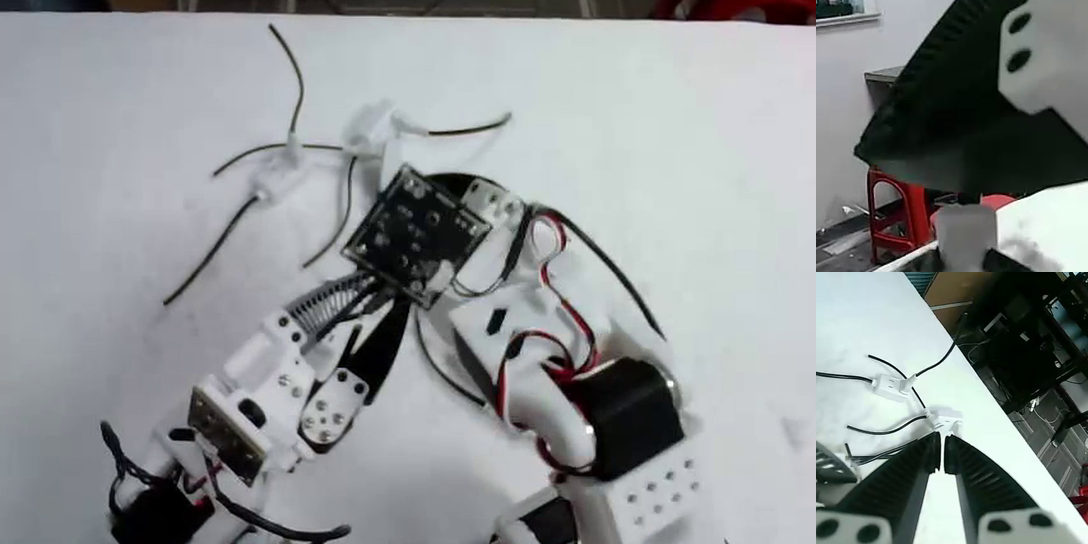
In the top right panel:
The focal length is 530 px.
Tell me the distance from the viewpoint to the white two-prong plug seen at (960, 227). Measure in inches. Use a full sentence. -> The white two-prong plug seen at (960, 227) has a depth from the camera of 4.9 in.
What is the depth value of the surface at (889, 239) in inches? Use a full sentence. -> In camera coordinates, the surface at (889, 239) has a depth of 82.8 in.
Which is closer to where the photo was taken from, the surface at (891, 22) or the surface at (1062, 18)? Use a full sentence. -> In the depth comparison of the surface at (891, 22) and the surface at (1062, 18), the closer one is the surface at (1062, 18).
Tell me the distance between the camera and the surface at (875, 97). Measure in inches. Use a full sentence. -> The scene depth at the surface at (875, 97) is 91.7 in.
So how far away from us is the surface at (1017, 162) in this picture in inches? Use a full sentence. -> The distance from the camera to the surface at (1017, 162) is 4.5 in.
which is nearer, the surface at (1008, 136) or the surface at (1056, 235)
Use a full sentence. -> Depth-wise, of the surface at (1008, 136) and the surface at (1056, 235), the nearer is the surface at (1008, 136).
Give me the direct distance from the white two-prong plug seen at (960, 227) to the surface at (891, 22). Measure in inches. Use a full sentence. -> From the white two-prong plug seen at (960, 227) to the surface at (891, 22) it is 89.6 in.
